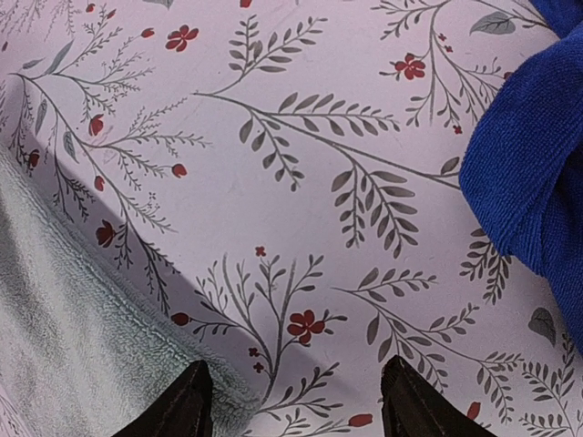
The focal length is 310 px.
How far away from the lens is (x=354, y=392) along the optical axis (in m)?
0.107

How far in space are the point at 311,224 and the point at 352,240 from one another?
16 millimetres

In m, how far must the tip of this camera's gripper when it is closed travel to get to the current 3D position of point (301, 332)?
0.020

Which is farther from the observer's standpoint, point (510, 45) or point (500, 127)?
point (510, 45)

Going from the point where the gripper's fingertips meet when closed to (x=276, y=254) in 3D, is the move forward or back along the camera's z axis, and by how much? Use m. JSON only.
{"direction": "forward", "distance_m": 0.021}

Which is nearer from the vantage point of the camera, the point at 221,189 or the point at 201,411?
the point at 201,411

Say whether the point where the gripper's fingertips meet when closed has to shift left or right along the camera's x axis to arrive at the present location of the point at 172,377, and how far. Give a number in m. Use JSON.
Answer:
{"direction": "left", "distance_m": 0.048}

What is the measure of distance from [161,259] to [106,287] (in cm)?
2.7

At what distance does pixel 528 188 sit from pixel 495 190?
0.042ft

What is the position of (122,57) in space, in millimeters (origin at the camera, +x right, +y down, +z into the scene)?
(-90, -83, 132)

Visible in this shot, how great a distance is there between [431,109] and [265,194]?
7.5cm

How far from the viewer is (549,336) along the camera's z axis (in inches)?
3.85

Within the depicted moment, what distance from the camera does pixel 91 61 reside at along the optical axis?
0.135m

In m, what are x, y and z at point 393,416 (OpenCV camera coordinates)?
(0.032, 0.064, 0.082)

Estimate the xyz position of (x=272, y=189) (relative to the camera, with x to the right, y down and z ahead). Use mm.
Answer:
(-8, -10, 117)

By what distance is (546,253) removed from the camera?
0.083 meters

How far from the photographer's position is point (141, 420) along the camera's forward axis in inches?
2.24

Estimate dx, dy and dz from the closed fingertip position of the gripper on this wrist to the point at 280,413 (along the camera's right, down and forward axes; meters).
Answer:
(-0.007, 0.028, 0.016)

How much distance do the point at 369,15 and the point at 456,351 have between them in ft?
0.489

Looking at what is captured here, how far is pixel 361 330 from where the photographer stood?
0.109 metres

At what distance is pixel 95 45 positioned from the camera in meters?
0.136

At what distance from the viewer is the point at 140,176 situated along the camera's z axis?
0.124 metres

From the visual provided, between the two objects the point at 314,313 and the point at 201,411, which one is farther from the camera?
the point at 314,313

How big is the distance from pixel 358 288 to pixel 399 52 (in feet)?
0.326

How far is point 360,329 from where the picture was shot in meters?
0.109
